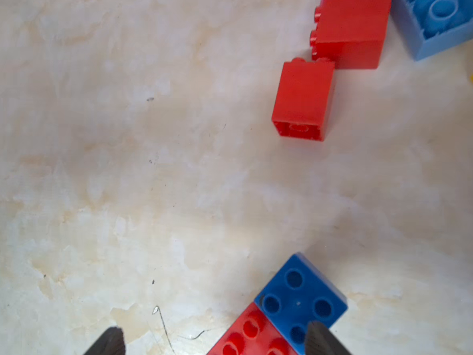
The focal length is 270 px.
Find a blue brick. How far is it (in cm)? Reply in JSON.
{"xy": [297, 299], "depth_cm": 13.0}
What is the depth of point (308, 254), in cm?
18.5
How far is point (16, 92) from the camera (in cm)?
35.8
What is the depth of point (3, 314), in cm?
30.5
